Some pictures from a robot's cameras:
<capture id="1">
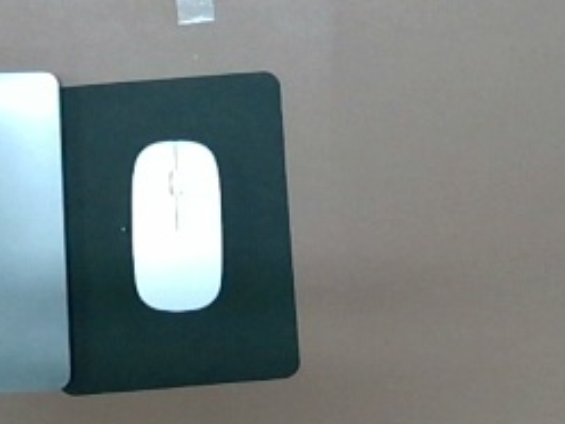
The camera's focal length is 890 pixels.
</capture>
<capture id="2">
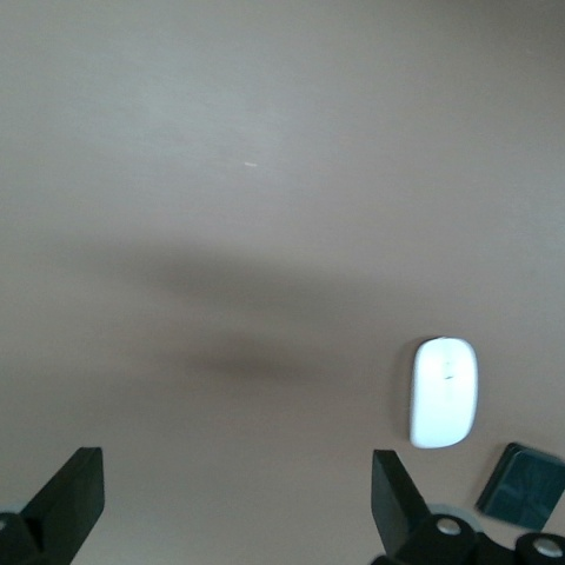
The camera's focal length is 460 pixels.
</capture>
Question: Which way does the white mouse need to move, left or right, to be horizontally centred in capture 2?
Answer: Left.

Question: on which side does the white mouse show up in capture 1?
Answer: Left.

